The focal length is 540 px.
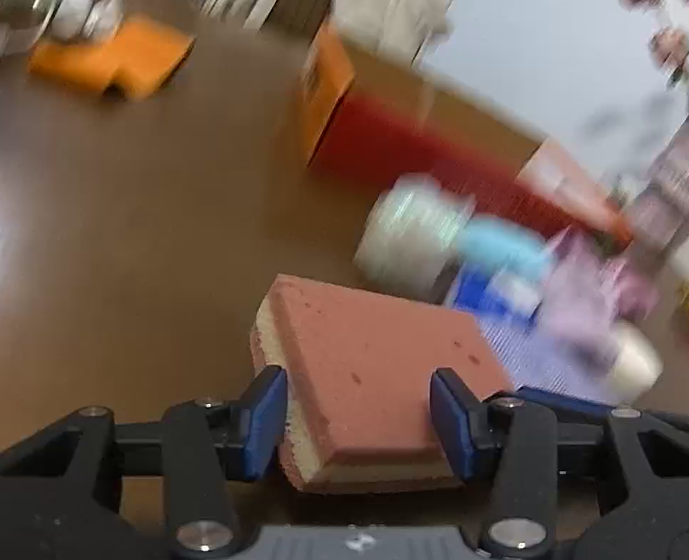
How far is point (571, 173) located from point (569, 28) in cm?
98.3

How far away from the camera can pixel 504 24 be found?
1572 millimetres

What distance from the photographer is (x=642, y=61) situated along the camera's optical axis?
3.447ft

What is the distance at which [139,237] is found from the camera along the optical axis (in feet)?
0.826

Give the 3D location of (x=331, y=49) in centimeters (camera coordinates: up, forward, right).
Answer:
(20.0, 43.6, -1.2)

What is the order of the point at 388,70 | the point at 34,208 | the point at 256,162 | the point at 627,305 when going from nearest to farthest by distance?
the point at 34,208, the point at 256,162, the point at 627,305, the point at 388,70

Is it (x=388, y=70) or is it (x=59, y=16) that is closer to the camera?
(x=59, y=16)

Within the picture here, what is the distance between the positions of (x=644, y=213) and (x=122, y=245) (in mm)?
924

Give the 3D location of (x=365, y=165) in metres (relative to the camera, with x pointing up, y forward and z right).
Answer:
(0.086, 0.396, 0.016)

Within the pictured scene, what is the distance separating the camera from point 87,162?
274 mm

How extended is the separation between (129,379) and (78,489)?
0.130 m

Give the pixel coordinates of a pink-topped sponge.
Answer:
[373,336]

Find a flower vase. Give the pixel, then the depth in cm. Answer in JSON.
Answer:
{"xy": [688, 178], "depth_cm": 79.6}

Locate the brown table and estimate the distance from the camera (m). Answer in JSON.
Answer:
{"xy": [94, 243], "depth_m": 0.233}

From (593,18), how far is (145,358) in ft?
4.793

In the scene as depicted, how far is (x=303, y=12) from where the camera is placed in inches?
44.21

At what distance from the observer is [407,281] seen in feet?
1.044

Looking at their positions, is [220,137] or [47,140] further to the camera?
[220,137]

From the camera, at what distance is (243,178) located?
0.344 m

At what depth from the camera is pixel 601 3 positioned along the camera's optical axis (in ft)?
3.909
